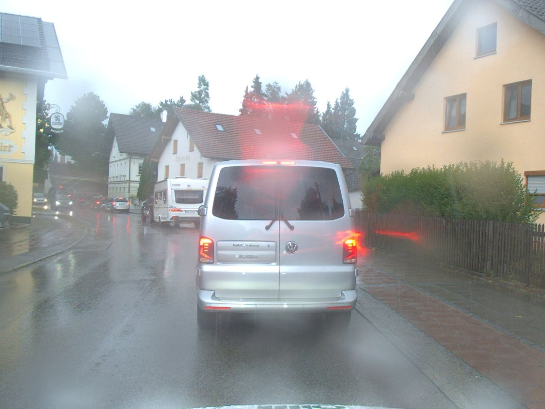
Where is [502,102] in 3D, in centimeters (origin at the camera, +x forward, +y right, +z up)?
(1754, 735, 311)

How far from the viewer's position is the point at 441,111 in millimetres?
19938

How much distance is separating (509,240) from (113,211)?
4673 centimetres

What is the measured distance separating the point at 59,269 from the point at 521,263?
9.41 metres

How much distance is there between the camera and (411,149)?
21.3m

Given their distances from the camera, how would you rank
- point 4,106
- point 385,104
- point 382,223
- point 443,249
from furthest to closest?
point 4,106, point 385,104, point 382,223, point 443,249

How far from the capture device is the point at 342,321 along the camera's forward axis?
5.90m

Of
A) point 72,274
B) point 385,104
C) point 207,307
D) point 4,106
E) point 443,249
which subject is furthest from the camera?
point 4,106

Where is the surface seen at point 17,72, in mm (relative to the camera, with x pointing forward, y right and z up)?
(24368, -11301, 5590)

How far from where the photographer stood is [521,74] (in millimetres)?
16892

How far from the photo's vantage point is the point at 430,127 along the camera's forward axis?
67.0 feet

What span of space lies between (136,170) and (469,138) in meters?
56.5

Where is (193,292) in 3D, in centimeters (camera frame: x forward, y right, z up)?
(585, -84, -89)

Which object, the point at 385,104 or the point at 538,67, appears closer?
the point at 538,67

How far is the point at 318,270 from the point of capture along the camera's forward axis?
5946 mm

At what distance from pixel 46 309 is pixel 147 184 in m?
53.6

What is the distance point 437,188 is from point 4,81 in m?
20.8

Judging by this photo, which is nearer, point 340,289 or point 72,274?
point 340,289

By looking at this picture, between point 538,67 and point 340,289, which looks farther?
point 538,67

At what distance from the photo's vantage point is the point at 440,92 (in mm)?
20005

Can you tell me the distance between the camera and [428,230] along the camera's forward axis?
13257 millimetres

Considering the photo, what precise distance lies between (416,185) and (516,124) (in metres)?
5.19

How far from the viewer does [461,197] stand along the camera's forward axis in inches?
473
